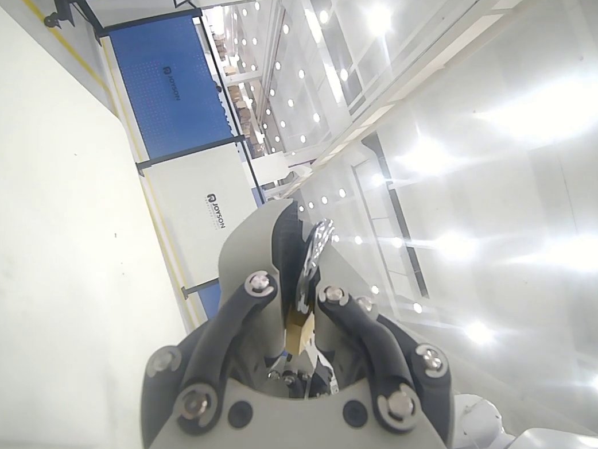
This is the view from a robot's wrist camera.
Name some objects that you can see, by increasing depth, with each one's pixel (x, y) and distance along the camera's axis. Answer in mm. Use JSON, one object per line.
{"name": "blue partition panel", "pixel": [170, 86], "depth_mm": 2908}
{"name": "white partition panel", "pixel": [202, 196], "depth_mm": 3004}
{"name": "blue partition panel", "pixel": [210, 297], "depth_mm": 3127}

